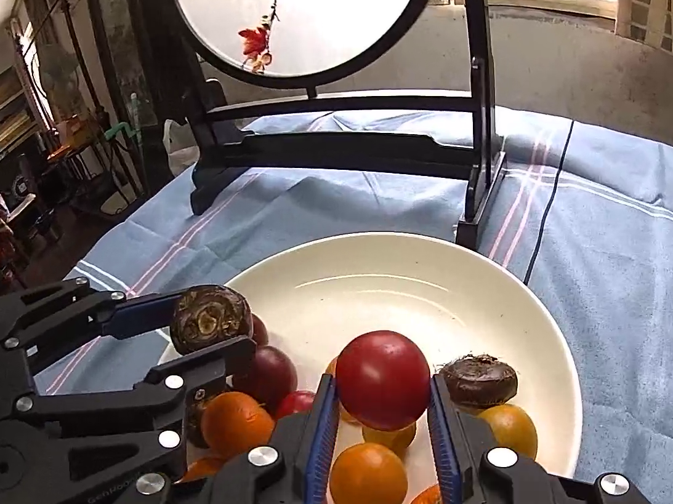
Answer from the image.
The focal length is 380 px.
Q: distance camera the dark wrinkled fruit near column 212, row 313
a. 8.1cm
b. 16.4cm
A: b.
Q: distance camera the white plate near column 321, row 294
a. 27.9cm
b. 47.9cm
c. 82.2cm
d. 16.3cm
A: a.
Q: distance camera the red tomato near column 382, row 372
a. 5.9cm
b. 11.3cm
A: b.
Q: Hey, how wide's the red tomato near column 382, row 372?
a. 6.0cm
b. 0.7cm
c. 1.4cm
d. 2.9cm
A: d.
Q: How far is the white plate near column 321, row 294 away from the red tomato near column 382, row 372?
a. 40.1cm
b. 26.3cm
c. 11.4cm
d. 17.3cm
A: d.
